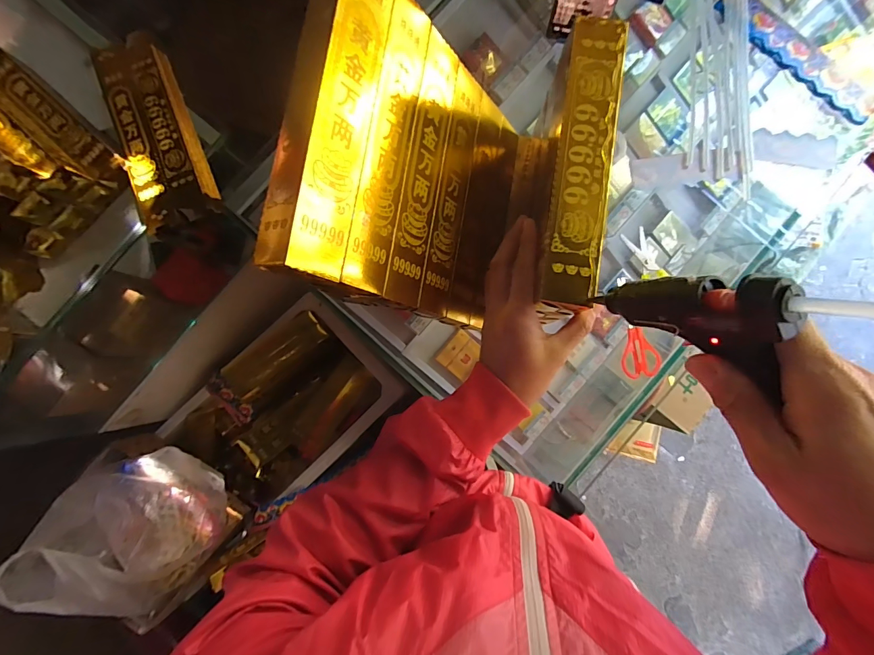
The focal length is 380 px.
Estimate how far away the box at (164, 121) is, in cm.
51.9
